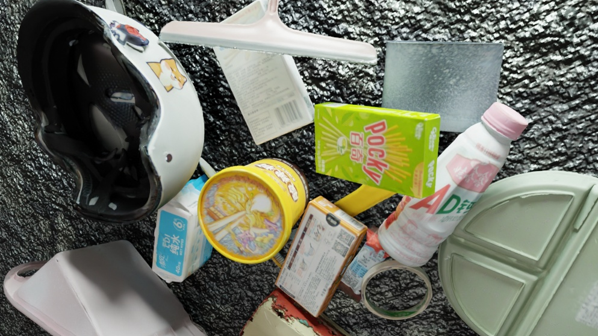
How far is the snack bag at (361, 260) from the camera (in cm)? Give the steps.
Edge pixels: (377, 228), (343, 291)
Physical size: about 9.2 cm
Apparent size = sqrt((377 - 343)^2 + (291 - 228)^2) = 72 px
Focal length: about 550 px
Distance from the camera = focal length * physical size / apparent size = 550 * 9.2 / 72 = 70.3 cm
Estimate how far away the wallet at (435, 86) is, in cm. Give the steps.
Edge pixels: (382, 89), (498, 89)
Physical size: about 12.6 cm
Apparent size = 498 - 382 = 116 px
Distance from the camera = focal length * physical size / apparent size = 550 * 12.6 / 116 = 59.7 cm
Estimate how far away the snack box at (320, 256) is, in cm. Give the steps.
Edge pixels: (342, 209), (293, 299)
Physical size: about 13.2 cm
Apparent size = sqrt((342 - 293)^2 + (299 - 209)^2) = 102 px
Distance from the camera = focal length * physical size / apparent size = 550 * 13.2 / 102 = 71.2 cm
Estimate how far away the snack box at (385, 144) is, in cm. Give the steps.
Edge pixels: (315, 149), (438, 149)
Physical size: about 13.8 cm
Apparent size = 438 - 315 = 123 px
Distance from the camera = focal length * physical size / apparent size = 550 * 13.8 / 123 = 61.7 cm
